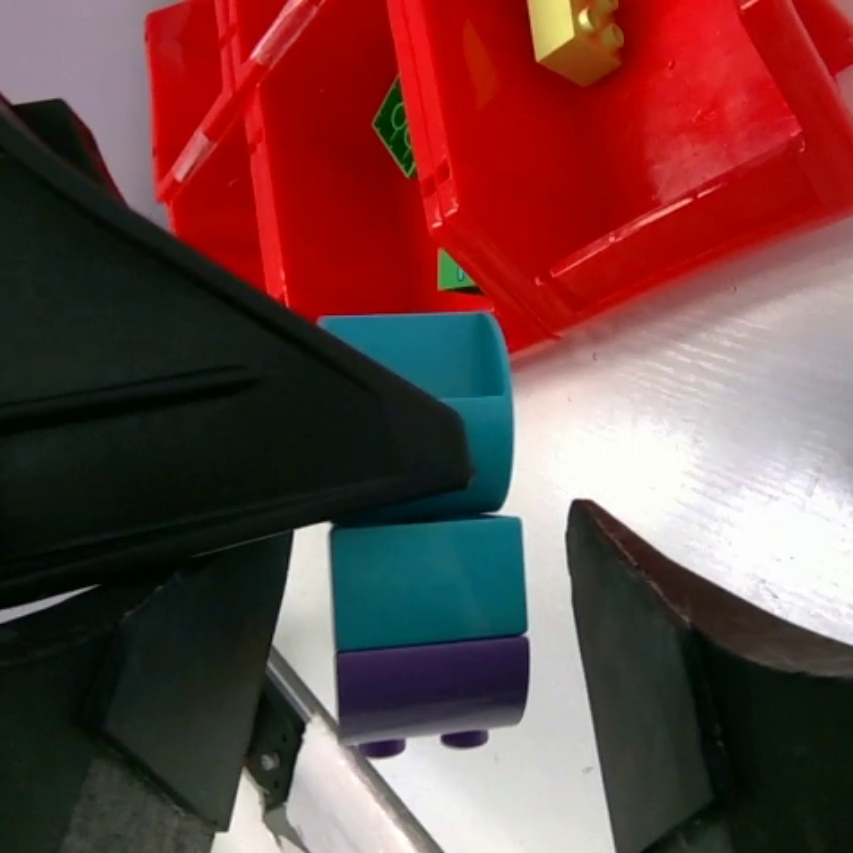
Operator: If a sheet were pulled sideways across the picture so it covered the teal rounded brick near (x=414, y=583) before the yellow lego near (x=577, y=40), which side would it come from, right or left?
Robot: left
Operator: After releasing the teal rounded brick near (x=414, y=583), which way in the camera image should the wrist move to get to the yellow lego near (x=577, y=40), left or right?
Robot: right
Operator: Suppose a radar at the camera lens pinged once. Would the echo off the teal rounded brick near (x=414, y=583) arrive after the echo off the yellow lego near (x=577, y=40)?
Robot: no
